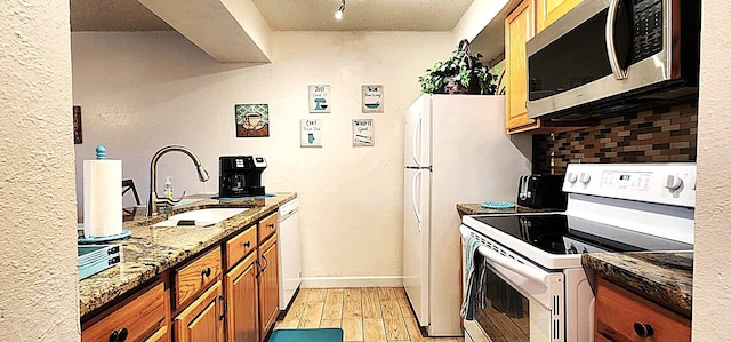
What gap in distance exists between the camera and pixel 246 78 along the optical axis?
3852 millimetres

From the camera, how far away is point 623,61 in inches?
56.9

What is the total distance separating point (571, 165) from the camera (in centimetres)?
215

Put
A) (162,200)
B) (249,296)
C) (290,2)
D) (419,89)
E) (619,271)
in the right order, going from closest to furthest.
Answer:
(619,271) → (249,296) → (162,200) → (290,2) → (419,89)

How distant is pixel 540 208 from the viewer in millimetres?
2428

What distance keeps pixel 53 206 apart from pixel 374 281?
137 inches

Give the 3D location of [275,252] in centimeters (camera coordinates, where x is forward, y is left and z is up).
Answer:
(296, 62, -56)

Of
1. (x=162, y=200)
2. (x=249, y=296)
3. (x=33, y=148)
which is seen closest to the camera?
(x=33, y=148)

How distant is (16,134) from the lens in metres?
0.55

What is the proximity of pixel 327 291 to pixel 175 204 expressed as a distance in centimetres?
168

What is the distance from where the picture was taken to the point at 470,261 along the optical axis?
6.60 feet

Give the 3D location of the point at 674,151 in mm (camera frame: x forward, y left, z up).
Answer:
(1687, -1218, 77)

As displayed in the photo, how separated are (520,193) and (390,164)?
4.85 ft

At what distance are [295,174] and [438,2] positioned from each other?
6.18 feet

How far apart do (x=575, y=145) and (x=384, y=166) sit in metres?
1.75

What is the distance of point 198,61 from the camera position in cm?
384

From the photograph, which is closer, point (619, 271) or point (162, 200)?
point (619, 271)

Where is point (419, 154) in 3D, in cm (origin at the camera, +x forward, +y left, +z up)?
(280, -36, 10)

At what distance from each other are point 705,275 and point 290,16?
332cm

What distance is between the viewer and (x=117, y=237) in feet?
4.67

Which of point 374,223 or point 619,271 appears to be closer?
point 619,271

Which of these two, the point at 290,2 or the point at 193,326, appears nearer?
the point at 193,326

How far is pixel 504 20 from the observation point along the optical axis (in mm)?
2762
